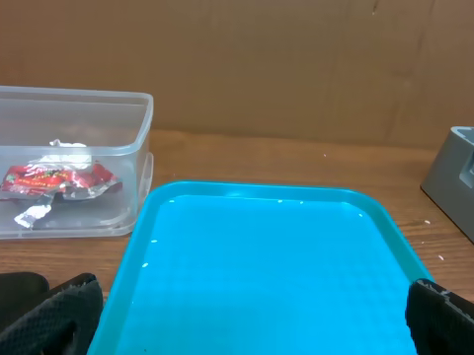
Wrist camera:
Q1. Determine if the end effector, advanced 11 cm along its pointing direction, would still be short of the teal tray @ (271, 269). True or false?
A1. True.

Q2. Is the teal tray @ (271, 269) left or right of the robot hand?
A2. right

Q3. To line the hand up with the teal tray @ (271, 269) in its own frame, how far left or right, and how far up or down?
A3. 1.6 cm right / 15.5 cm down.

